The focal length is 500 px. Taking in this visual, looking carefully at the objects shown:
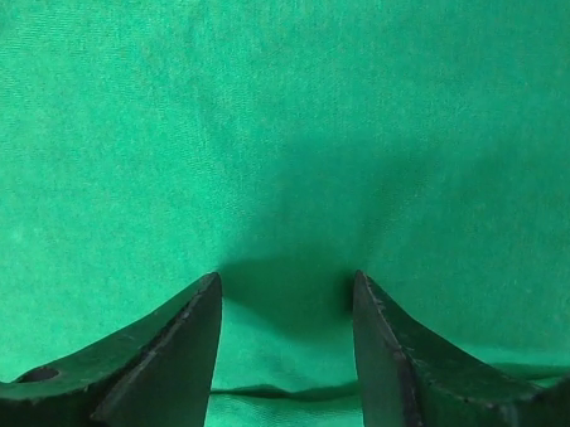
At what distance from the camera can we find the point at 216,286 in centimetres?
14.3

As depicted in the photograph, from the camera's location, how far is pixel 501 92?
0.119 m

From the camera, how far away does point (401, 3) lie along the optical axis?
0.378 feet

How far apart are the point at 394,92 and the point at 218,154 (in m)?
0.049

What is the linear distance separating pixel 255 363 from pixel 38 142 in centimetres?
9.4

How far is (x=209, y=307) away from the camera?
13.2 centimetres

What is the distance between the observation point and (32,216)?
152mm

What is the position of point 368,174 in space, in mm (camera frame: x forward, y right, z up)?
(132, 22, 10)

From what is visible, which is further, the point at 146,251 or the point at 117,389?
the point at 146,251

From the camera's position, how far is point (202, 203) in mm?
143

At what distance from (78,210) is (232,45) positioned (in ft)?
0.223

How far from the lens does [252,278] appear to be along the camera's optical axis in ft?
0.493

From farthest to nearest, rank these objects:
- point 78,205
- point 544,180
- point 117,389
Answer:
1. point 78,205
2. point 544,180
3. point 117,389

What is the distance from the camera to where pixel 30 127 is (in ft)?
0.463

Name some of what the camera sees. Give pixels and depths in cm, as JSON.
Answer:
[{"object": "green cloth", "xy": [267, 78], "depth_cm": 12.7}]

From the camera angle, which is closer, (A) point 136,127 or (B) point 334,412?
(A) point 136,127

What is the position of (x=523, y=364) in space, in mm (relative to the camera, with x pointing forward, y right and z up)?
(148, 74, -47)

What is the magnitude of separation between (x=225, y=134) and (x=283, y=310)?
57mm
